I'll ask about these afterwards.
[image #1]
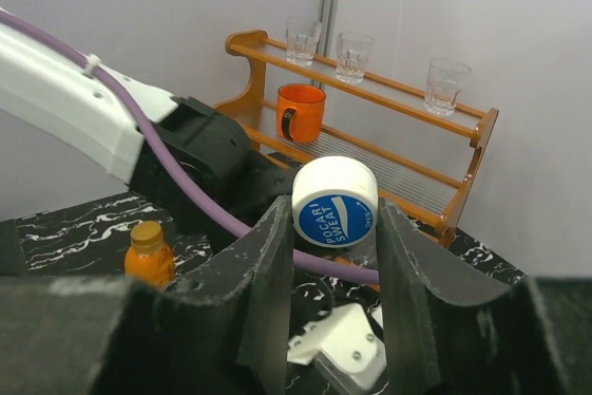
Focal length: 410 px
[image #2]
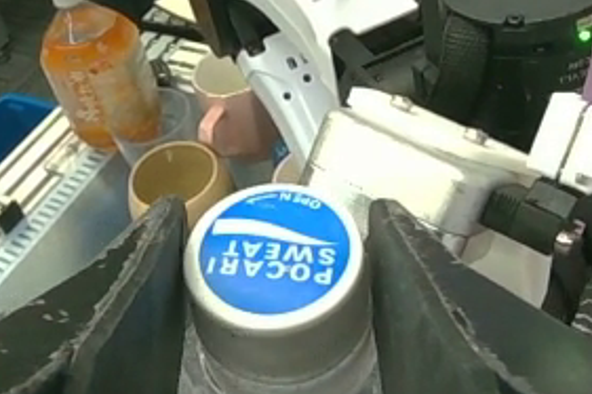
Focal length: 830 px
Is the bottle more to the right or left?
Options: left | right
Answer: left
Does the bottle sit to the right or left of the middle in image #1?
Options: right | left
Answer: left
